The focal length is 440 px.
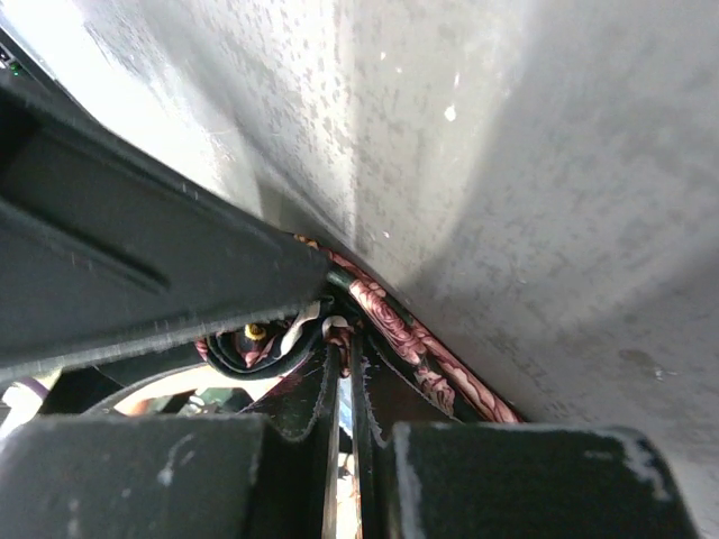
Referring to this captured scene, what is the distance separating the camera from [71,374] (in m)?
0.162

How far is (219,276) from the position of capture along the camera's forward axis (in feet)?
0.313

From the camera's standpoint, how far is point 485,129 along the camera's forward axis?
0.154 feet

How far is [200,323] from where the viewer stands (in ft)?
0.308

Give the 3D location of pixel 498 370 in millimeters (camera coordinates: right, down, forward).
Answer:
(29, 20, 91)

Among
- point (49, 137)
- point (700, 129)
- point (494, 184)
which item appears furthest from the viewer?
point (49, 137)

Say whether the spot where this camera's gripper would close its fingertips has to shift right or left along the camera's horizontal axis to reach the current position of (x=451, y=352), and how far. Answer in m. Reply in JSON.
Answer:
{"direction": "right", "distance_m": 0.026}

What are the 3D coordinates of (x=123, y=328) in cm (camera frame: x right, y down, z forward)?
(-4.9, 1.1, 9.0)

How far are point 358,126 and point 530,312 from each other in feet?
0.124

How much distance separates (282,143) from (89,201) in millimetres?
44

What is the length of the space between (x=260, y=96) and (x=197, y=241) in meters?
0.034

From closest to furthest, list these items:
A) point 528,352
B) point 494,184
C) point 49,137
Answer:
point 494,184 < point 528,352 < point 49,137

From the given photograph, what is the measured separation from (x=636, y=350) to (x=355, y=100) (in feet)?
0.160

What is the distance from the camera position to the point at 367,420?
0.074 m

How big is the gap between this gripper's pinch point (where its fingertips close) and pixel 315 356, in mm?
39

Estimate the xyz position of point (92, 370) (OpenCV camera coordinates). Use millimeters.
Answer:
(-100, 36, 163)

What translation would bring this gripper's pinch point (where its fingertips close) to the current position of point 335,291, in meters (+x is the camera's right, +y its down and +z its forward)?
(-0.003, -0.015, -0.026)

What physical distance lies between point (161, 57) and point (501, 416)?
12.2 cm

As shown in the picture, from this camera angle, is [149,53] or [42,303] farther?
[149,53]

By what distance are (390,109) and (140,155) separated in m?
0.066

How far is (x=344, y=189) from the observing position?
0.085 m

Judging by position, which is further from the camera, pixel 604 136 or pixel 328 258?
pixel 328 258

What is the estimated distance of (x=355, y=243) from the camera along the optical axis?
0.101 metres

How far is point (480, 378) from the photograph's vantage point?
0.102m

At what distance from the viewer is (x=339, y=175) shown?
0.082 meters

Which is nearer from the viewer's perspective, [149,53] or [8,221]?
[8,221]

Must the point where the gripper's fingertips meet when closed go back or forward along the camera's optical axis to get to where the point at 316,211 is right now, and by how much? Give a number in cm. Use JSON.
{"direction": "back", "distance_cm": 4.2}
